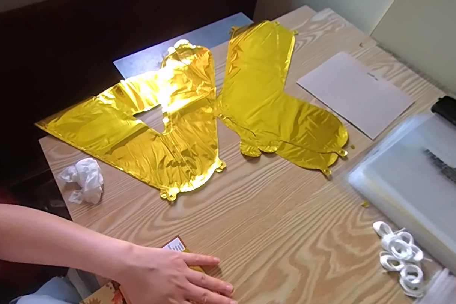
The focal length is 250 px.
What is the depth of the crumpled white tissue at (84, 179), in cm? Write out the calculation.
Endpoints: (80, 160), (80, 203)
Real size ≈ 7.1 cm
Size in the image = 203 - 160 = 43 px
Distance = focal length · real size / size in the image = 250 · 7.1 / 43 = 41.3 cm
